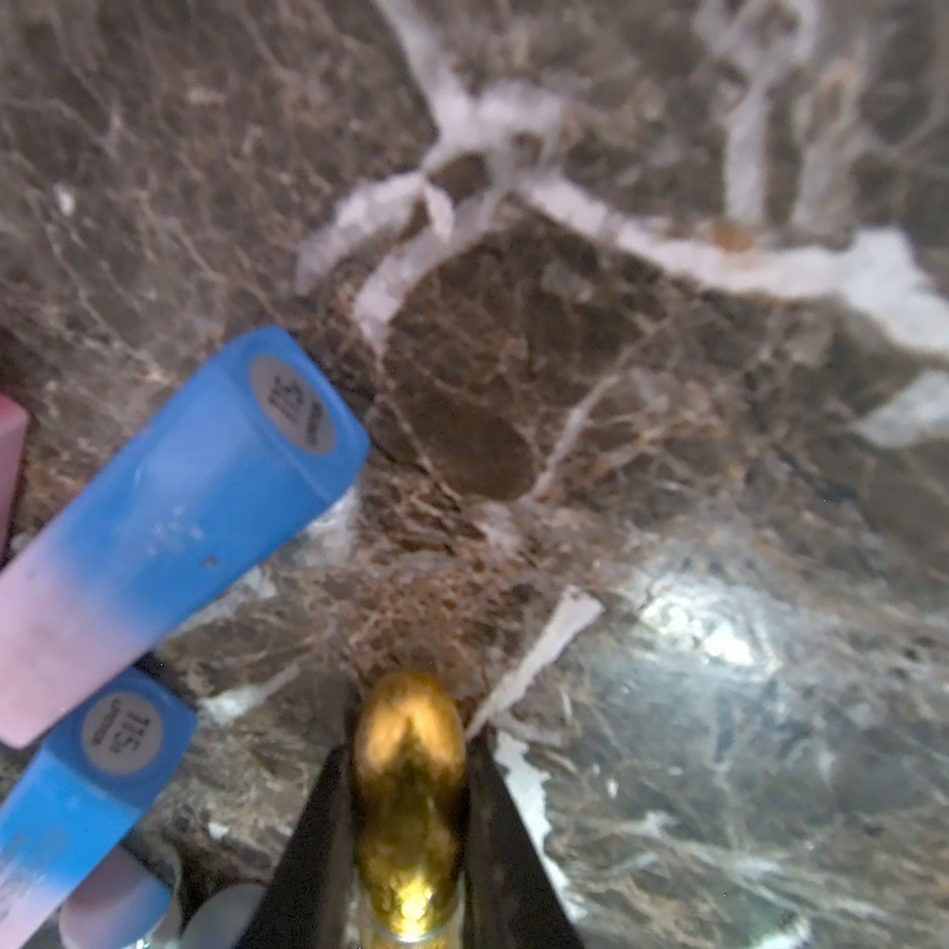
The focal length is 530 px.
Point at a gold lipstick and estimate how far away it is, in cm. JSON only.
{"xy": [407, 739], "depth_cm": 7.9}
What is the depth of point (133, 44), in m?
0.059
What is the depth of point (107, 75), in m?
0.061
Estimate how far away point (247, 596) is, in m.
0.088
